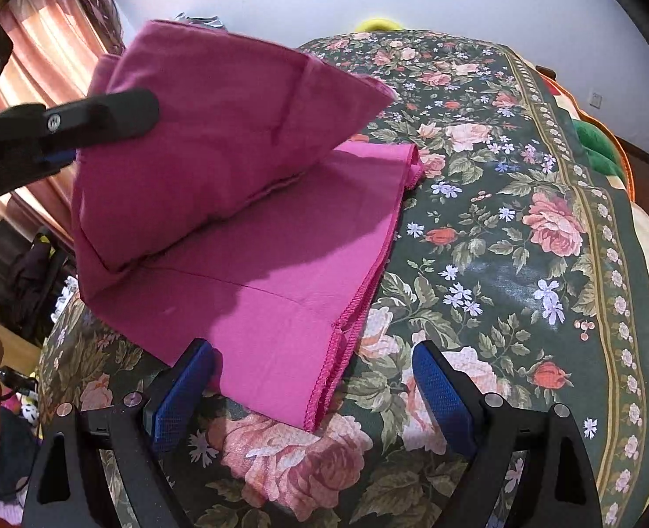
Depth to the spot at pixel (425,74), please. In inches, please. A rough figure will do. About 15 inches.
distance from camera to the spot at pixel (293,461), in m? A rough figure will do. About 0.08 meters.
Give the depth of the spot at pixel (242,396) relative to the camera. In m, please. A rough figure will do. About 0.10 meters.
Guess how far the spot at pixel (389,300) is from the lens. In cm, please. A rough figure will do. About 15 centimeters.
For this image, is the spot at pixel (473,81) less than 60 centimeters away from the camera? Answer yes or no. Yes.
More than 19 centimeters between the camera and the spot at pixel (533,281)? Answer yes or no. No.
